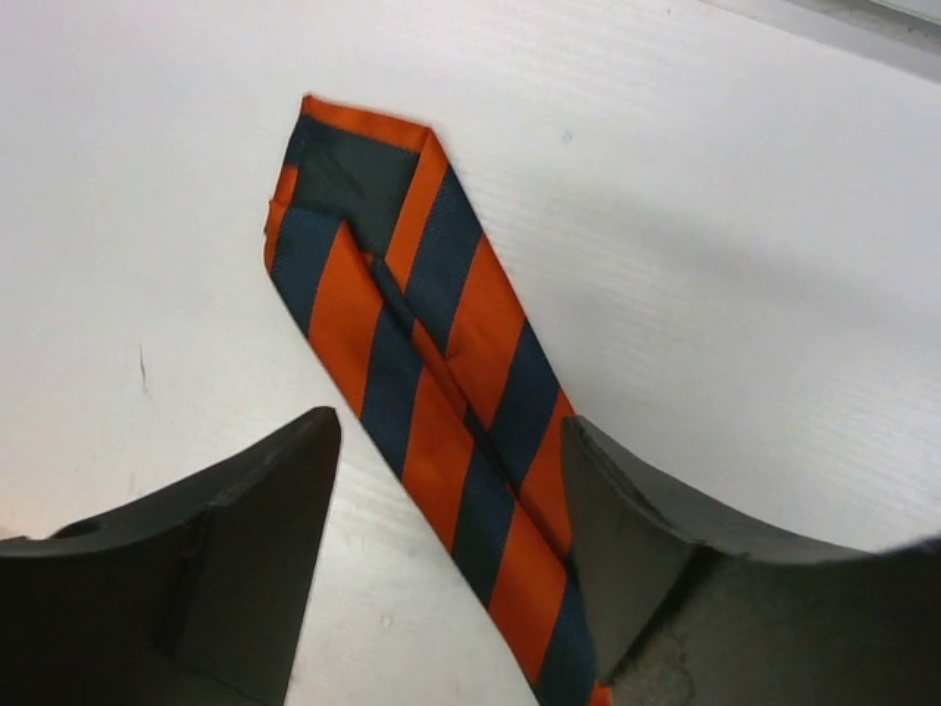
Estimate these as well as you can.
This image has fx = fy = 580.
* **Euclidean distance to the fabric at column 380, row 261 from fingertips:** 7.9cm
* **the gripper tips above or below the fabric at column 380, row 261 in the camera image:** below
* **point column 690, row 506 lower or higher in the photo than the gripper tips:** lower
